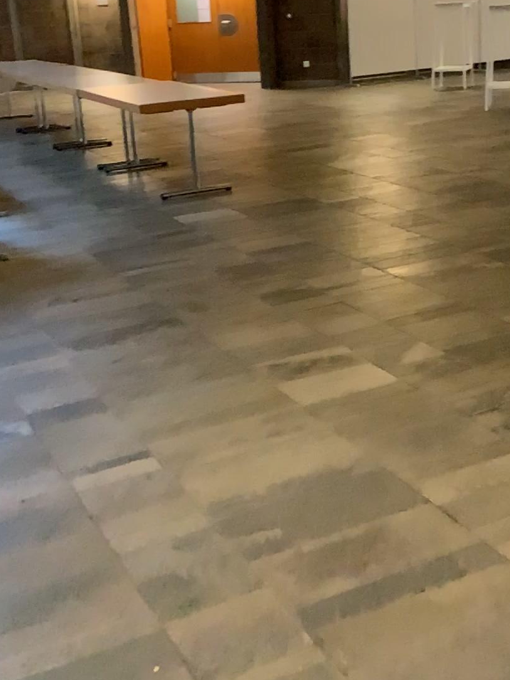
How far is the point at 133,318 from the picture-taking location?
479cm

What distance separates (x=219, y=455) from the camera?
3399 millimetres

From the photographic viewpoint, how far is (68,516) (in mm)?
3084

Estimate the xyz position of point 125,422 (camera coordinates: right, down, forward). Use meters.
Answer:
(-0.47, 0.30, 3.70)

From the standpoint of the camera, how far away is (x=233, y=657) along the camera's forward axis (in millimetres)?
2406

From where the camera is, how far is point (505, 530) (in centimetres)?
281

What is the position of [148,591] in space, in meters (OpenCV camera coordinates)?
(-0.28, 0.65, 2.68)

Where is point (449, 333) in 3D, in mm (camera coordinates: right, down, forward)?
(844, -29, 4314)

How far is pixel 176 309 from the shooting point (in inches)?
192

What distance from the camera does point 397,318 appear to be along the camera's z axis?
14.9 feet

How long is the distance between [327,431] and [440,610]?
3.57 feet

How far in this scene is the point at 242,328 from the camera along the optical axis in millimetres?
4571

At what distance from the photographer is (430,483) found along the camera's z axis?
3096 mm
